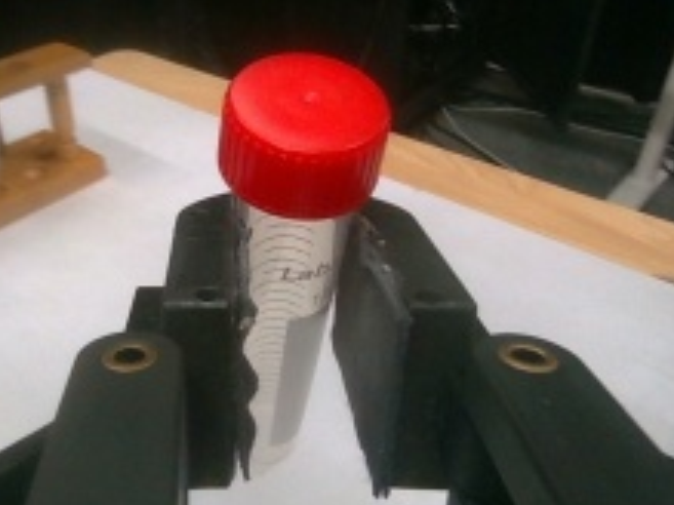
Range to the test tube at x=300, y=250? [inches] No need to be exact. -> The test tube at x=300, y=250 sits about 3 inches away.
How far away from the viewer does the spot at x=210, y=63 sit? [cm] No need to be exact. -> Depth: 164 centimetres.
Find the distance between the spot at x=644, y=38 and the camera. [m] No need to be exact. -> That's 2.01 metres.
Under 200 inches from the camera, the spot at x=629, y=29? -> Yes
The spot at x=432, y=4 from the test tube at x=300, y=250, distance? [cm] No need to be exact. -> roughly 194 centimetres
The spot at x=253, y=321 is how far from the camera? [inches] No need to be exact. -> Roughly 4 inches from the viewpoint.
